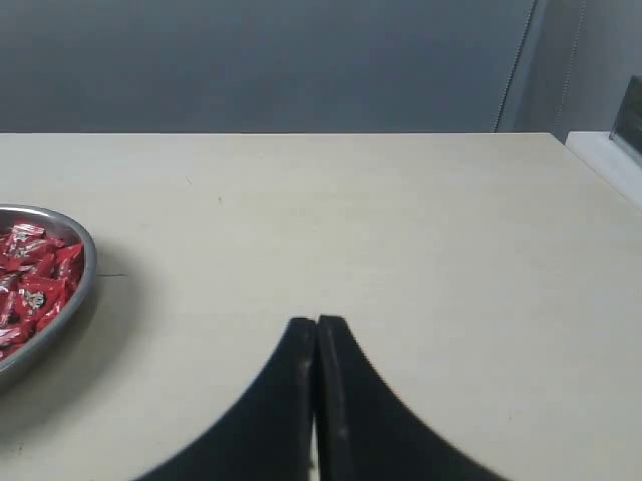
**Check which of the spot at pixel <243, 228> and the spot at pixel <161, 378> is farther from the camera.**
The farther one is the spot at pixel <243, 228>.

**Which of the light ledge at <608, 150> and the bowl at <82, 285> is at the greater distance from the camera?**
The light ledge, I'd say.

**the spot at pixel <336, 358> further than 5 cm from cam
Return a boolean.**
true

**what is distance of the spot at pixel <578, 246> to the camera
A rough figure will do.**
I'd estimate 46 cm.

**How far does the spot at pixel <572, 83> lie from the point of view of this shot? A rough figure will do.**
Approximately 87 cm.

